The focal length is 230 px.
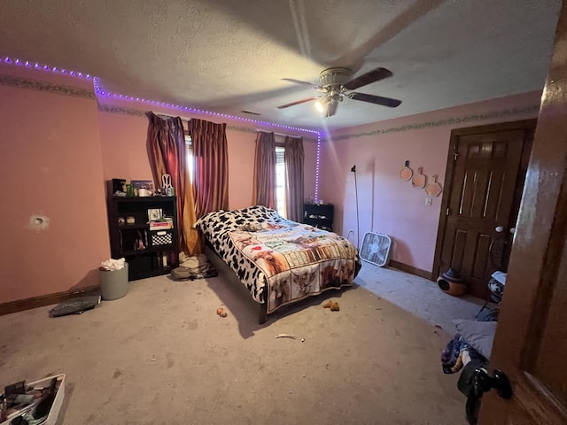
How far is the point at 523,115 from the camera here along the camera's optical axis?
2.58 meters

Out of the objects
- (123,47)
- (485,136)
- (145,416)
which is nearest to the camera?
(145,416)

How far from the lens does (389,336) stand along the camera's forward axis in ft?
7.29

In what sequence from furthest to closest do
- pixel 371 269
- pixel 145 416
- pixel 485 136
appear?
pixel 371 269
pixel 485 136
pixel 145 416

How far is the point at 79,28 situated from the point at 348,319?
11.0ft

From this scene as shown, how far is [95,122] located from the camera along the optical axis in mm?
2604

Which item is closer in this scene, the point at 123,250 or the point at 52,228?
the point at 52,228

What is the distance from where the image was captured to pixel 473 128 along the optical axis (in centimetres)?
296

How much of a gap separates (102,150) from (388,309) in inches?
162

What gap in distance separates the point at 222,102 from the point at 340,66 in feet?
5.88

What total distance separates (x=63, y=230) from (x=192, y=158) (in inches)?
72.8

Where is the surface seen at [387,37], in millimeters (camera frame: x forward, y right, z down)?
(1664, 743, -1249)

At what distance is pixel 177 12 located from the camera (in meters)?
1.49

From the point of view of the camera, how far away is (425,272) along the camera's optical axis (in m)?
3.56

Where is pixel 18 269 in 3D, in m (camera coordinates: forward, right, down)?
(2.41, -2.74, 0.59)

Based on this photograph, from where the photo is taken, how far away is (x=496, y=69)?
2061 mm

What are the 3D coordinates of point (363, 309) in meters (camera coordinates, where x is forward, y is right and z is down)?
(2.65, 0.91, 1.10)

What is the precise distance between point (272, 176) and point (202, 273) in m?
2.16

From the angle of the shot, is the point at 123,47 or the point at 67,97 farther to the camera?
the point at 67,97

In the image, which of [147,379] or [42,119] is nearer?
[147,379]

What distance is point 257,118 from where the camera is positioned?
13.4 ft

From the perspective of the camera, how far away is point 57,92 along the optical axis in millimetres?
2414

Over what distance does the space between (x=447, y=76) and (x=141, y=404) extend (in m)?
3.63
